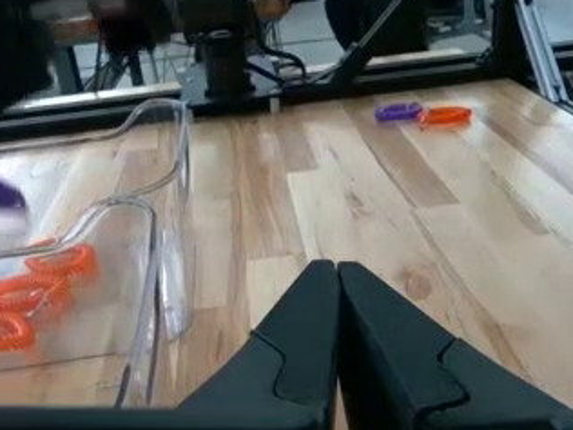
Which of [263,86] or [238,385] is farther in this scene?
[263,86]

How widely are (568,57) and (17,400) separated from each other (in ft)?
2.381

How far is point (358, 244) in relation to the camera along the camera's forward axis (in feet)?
1.419

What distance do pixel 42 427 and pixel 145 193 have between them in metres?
0.519

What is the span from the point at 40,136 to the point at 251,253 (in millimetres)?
432

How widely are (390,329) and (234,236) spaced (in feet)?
1.270

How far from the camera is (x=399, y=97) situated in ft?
2.389

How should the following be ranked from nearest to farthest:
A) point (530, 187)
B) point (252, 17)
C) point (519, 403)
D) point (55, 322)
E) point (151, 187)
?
point (519, 403)
point (55, 322)
point (530, 187)
point (151, 187)
point (252, 17)

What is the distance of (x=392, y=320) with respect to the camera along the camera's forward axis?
0.081 meters

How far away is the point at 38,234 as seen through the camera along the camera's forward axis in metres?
0.507

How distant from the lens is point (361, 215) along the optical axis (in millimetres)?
472

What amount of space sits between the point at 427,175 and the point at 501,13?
1.021 ft

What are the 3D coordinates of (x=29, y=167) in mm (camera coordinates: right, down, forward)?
(-285, -53, 650)

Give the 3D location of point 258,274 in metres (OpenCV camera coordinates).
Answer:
(-0.019, 0.041, 0.411)

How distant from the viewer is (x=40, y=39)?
0.848 feet

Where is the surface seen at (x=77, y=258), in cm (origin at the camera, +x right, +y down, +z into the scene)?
(-15.7, 3.2, 44.2)

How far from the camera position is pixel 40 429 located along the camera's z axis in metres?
0.035

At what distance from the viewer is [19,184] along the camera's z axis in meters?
0.610

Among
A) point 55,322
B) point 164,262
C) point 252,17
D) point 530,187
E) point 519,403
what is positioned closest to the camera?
point 519,403

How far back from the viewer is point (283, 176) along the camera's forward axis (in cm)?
55.2

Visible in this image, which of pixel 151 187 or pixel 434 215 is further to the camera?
pixel 151 187

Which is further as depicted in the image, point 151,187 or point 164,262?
point 151,187

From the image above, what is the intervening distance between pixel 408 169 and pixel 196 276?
0.232 m
